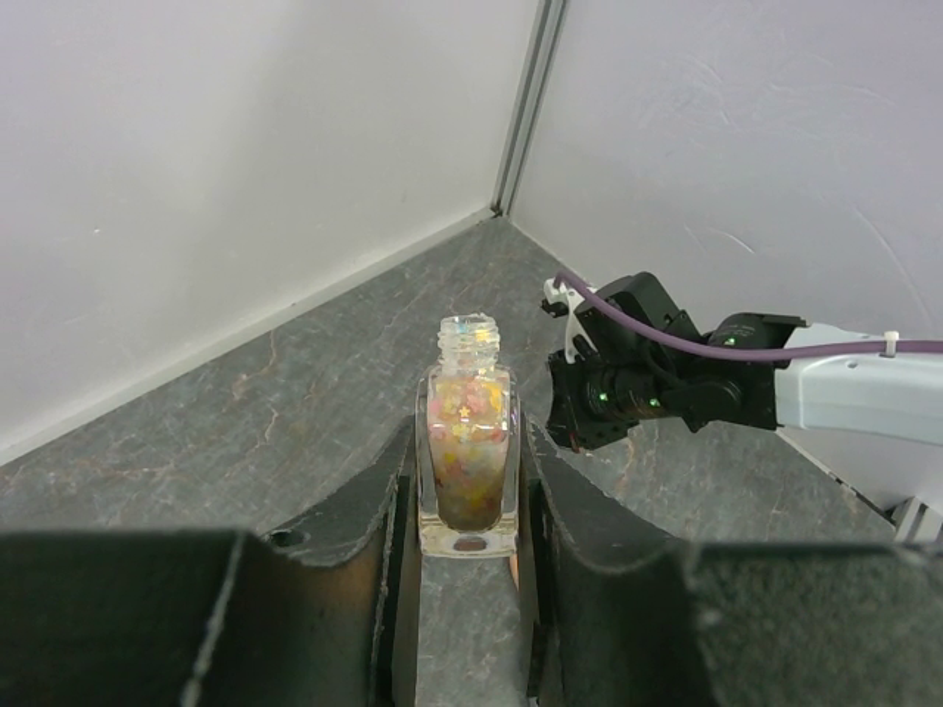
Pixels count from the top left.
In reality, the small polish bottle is 2.0 cm wide.
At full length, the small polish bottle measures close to 4.9 cm.
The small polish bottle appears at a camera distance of 11.2 cm.
